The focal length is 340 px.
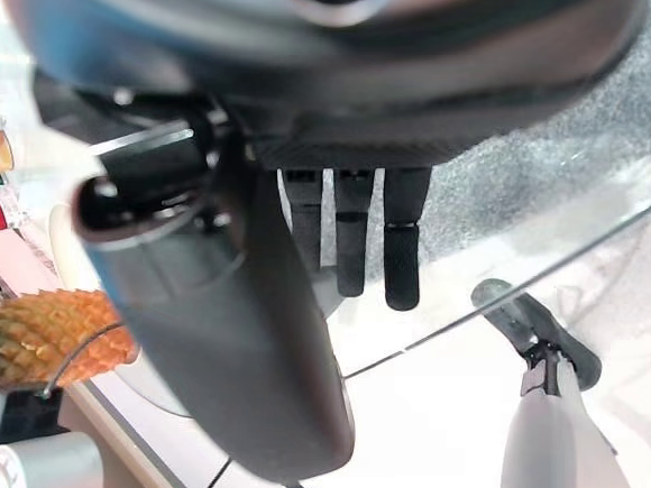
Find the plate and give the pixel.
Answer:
(63,242)

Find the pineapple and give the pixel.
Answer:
[54,338]

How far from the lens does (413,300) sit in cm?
14.9

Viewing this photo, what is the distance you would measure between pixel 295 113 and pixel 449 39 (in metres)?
0.022

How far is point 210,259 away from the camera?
4.4 cm

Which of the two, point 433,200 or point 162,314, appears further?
point 433,200

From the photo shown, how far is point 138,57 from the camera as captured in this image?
43 millimetres

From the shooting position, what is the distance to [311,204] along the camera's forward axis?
143 millimetres

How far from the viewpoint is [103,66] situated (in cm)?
4.4

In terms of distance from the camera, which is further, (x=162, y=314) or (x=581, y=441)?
(x=581, y=441)

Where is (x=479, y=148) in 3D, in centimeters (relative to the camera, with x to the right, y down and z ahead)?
(20.4, -12.6, 45.6)

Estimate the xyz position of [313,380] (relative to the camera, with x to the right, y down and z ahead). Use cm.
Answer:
(-0.2, 2.6, 6.1)

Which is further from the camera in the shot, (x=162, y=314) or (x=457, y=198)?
(x=457, y=198)

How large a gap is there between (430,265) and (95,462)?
1.518 ft

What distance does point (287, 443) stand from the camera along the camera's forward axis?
0.207 ft

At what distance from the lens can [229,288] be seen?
0.047m

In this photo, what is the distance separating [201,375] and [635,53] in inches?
19.81

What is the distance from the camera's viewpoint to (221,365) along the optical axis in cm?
5.2
